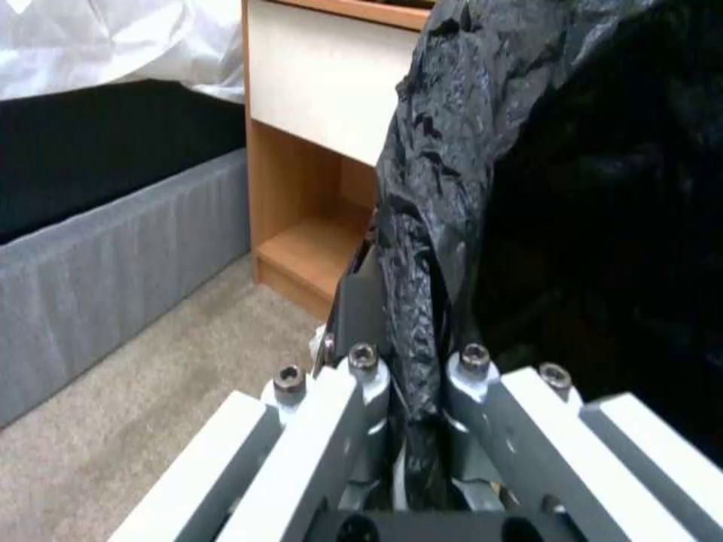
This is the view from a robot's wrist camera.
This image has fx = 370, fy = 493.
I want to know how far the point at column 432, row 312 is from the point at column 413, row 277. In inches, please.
About 0.3 inches, straight-line.

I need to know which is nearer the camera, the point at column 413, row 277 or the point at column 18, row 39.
Looks like the point at column 413, row 277.

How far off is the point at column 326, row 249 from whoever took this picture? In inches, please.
Estimated at 31.3 inches.

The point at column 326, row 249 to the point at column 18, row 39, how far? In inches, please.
About 20.5 inches apart.

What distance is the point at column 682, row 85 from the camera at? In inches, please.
6.0 inches.

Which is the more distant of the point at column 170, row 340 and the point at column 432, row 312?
Farther: the point at column 170, row 340

